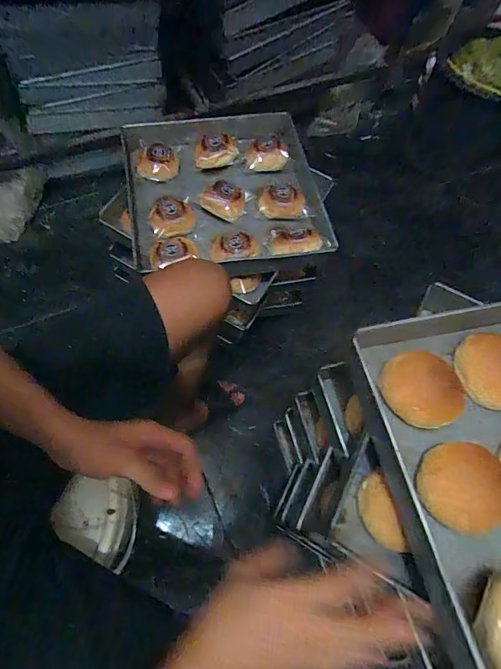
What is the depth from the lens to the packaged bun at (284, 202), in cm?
82.3
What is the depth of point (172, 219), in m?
0.784
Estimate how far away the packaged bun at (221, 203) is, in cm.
82.2
